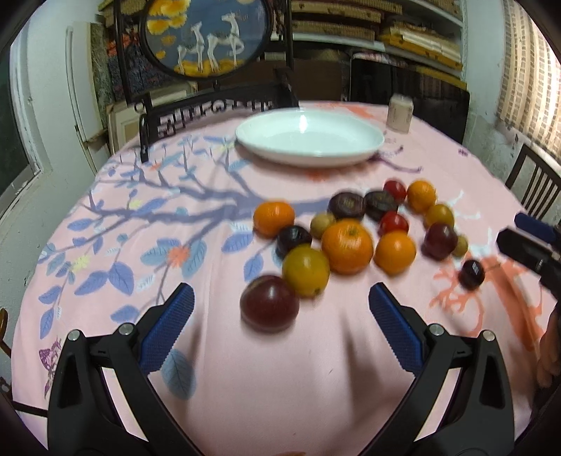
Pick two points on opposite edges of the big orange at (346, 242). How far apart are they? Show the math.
Real size: about 4.6 cm
Opposite edges: (337, 221), (360, 272)
Size in the image = sqrt((360 - 337)^2 + (272 - 221)^2) = 56 px
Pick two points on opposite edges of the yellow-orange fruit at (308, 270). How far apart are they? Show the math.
Real size: about 3.9 cm
Opposite edges: (290, 250), (324, 289)
Size in the image = sqrt((324 - 290)^2 + (289 - 250)^2) = 52 px
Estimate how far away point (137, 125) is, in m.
1.001
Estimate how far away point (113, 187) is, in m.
0.295
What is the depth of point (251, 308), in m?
0.125
